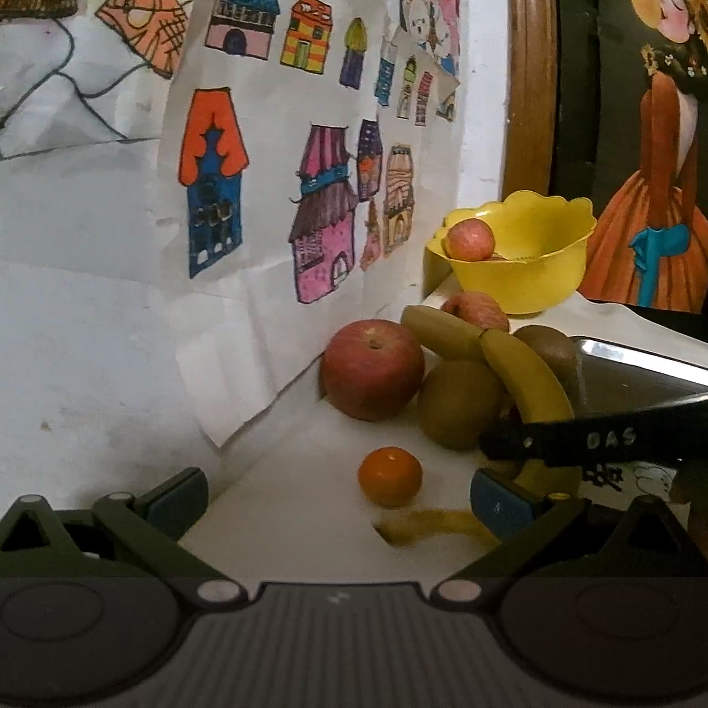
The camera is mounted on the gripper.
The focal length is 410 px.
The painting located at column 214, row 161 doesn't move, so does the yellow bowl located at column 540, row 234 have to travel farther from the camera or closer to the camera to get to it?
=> closer
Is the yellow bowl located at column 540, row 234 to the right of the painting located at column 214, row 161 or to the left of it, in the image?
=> right
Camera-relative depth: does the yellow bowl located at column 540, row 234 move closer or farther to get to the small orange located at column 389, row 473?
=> closer
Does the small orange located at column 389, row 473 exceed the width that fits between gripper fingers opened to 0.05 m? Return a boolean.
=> False
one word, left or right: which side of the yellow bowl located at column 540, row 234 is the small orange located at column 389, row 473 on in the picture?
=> left
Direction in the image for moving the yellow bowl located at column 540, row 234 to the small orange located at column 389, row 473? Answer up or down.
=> down
